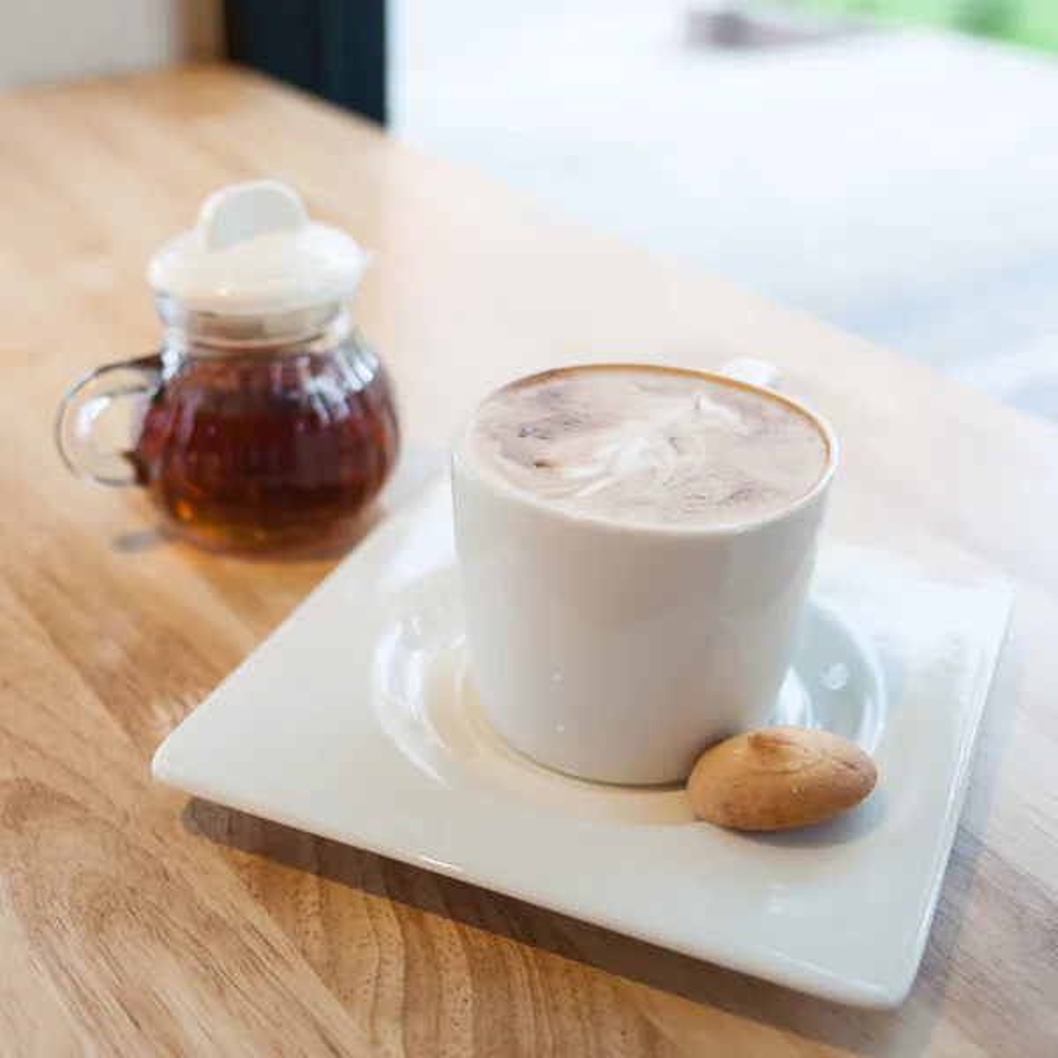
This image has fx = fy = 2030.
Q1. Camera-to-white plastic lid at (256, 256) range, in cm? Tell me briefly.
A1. Close to 52.2 cm.

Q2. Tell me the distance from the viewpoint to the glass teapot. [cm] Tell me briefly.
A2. Maybe 54.5 cm.

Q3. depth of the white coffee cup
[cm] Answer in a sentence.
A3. The camera is 43.0 cm from the white coffee cup.

